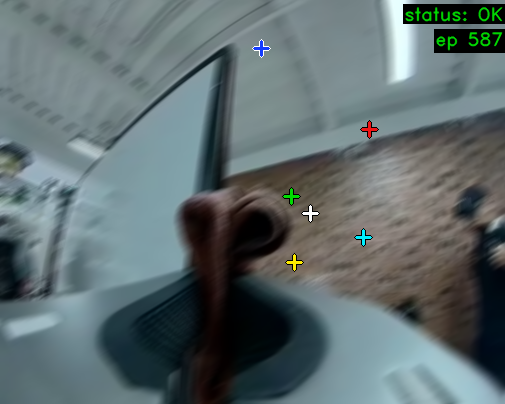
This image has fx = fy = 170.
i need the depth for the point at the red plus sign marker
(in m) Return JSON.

{"result_m": 1.41}

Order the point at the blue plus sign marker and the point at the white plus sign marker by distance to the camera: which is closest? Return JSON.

{"result": "point at the blue plus sign marker"}

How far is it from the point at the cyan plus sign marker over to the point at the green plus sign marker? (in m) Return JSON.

{"result_m": 0.71}

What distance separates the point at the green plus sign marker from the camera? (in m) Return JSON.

{"result_m": 1.65}

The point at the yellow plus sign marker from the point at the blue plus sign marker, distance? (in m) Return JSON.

{"result_m": 1.77}

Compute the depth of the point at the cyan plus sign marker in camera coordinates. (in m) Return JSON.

{"result_m": 1.27}

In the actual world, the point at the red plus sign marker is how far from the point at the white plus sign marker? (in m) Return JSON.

{"result_m": 0.96}

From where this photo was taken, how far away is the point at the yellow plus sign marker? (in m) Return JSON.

{"result_m": 1.53}

